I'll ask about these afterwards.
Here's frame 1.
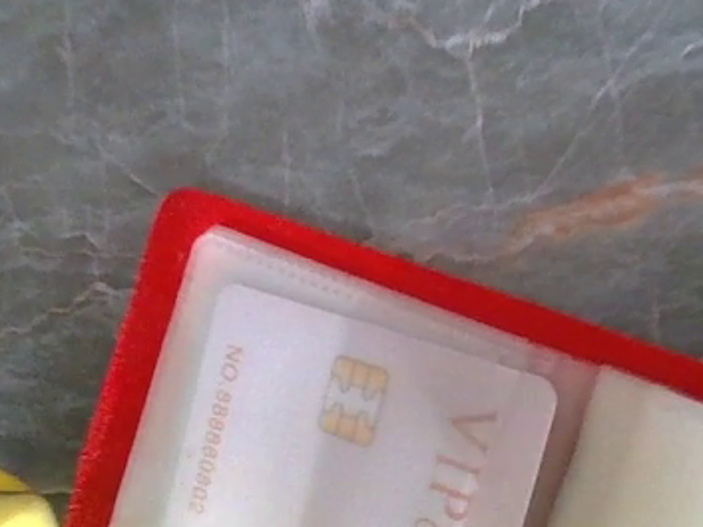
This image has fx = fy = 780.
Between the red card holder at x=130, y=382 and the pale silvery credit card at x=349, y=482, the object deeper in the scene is the red card holder.
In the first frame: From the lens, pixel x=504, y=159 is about 11.3 centimetres away.
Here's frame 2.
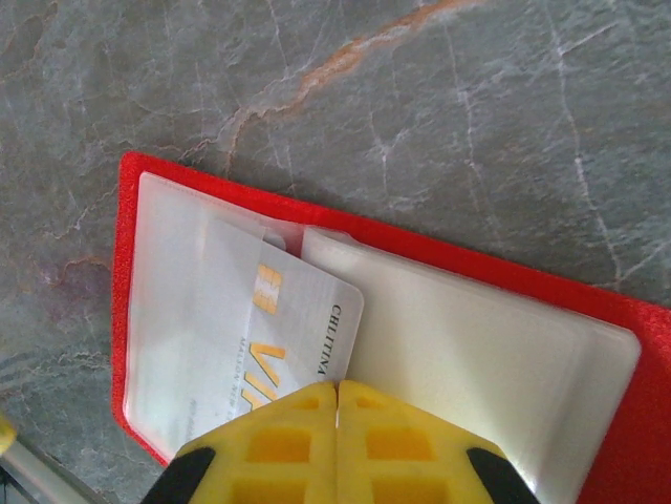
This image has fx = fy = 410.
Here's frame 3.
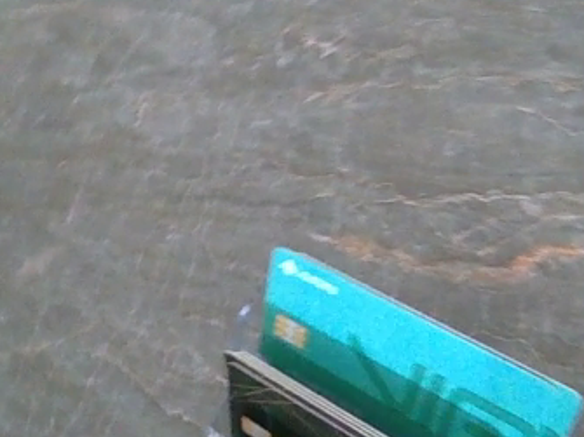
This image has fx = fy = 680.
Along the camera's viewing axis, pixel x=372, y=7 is 38.6 centimetres out.
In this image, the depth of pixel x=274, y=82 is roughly 37.6 centimetres.
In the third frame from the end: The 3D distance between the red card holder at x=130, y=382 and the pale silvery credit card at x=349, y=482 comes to 4.6 centimetres.
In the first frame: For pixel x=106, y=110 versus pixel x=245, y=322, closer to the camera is pixel x=245, y=322.
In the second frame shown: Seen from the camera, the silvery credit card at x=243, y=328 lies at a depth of 10.7 centimetres.
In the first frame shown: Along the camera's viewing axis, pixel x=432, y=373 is 10.7 centimetres out.
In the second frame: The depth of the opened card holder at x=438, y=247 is 8.8 centimetres.
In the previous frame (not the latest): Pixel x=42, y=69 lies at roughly 17.3 centimetres from the camera.
